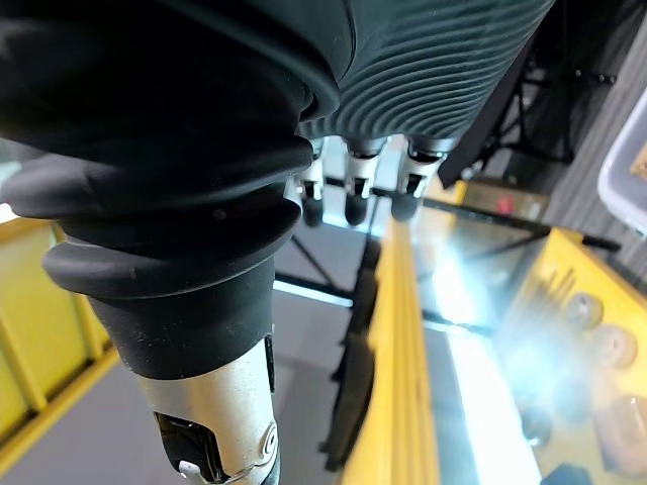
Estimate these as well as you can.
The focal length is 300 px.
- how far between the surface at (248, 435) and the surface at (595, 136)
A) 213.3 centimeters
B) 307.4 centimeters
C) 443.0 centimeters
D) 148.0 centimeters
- D)
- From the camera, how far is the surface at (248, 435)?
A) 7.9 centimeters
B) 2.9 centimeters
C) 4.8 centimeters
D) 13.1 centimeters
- A)
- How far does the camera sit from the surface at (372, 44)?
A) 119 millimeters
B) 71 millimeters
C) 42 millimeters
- B)
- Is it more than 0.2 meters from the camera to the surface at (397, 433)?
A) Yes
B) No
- A)
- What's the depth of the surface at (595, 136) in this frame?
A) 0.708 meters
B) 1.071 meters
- B)
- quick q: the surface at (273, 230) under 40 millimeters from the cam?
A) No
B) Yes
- A)
